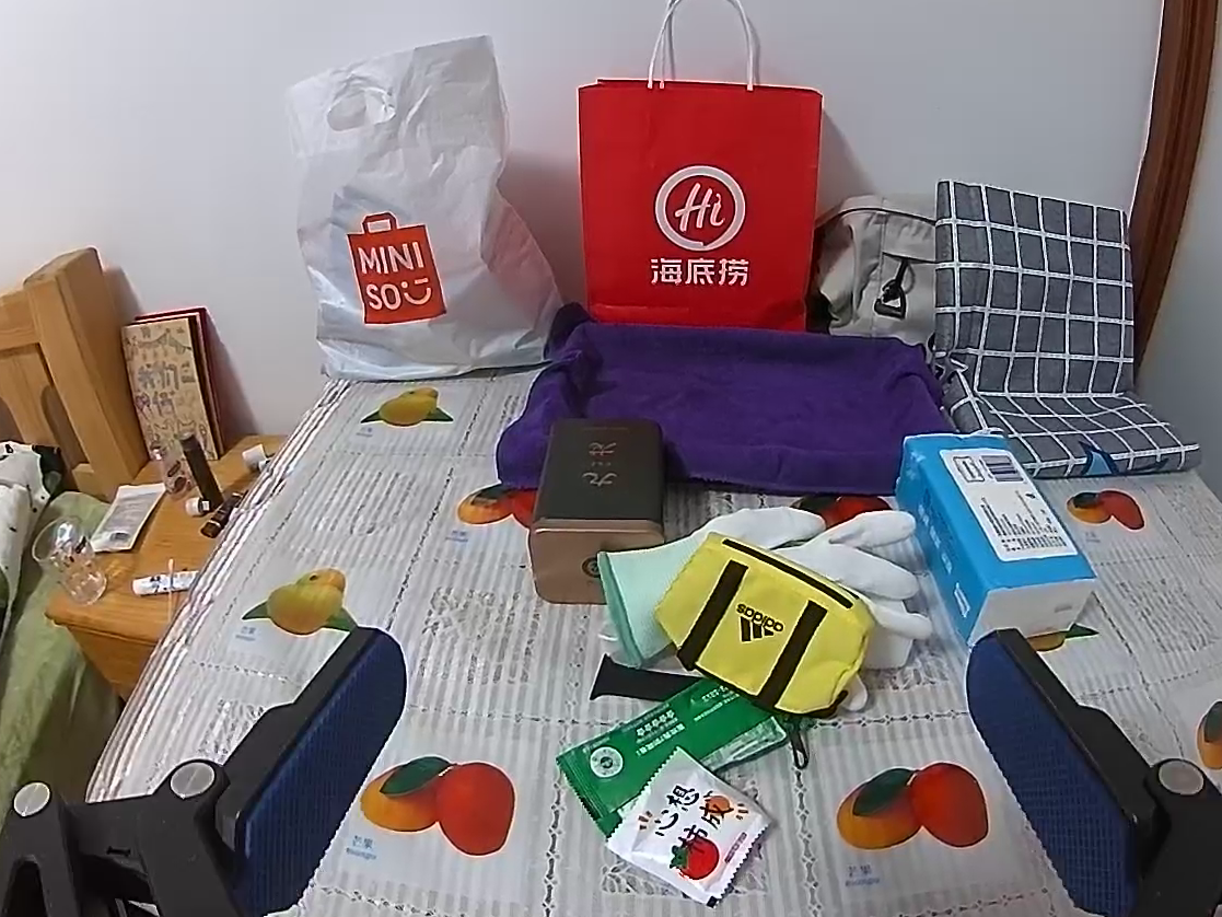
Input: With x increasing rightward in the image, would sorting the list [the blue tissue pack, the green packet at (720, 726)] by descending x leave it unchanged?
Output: yes
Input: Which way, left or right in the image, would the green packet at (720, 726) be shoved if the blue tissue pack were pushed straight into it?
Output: left
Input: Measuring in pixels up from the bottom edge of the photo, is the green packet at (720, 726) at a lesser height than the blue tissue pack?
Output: yes
